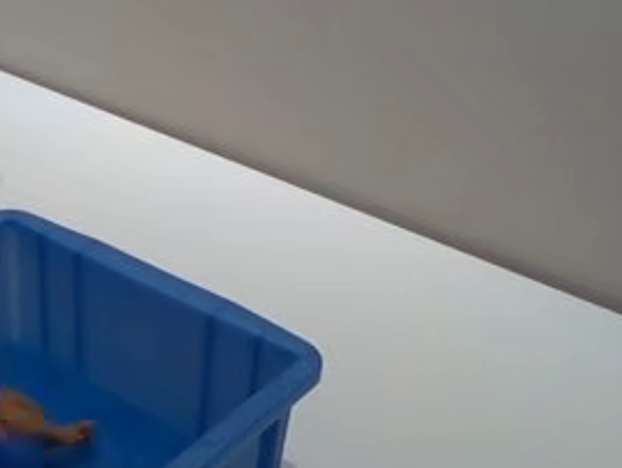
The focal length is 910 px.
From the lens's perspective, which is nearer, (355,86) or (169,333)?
(169,333)

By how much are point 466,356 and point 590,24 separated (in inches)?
7.51

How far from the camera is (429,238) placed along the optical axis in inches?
24.21

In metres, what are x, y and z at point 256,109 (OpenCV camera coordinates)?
(-0.040, -0.088, 0.657)

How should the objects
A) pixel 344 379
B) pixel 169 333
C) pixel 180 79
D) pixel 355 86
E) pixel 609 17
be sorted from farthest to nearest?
pixel 180 79
pixel 355 86
pixel 609 17
pixel 344 379
pixel 169 333

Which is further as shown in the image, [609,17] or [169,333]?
[609,17]

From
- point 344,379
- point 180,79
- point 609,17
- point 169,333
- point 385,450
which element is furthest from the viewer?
point 180,79

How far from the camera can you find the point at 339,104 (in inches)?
24.38

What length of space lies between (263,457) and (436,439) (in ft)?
0.364

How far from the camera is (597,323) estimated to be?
0.535 m

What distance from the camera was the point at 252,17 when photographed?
2.068ft

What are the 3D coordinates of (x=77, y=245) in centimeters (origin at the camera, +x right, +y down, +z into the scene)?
(-10.5, 0.5, 40.2)

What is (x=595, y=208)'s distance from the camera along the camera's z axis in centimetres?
54.8

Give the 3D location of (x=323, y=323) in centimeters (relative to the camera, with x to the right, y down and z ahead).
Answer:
(0.6, 5.0, 50.4)

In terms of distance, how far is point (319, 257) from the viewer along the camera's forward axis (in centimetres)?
56.4

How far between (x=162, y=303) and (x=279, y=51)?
0.293 meters

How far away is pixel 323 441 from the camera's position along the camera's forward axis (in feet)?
1.371

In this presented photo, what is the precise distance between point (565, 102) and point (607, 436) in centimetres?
19.3

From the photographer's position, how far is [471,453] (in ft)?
1.397

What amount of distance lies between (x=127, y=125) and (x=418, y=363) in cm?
32.8

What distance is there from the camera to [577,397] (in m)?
0.474

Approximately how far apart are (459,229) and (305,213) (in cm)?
10.1
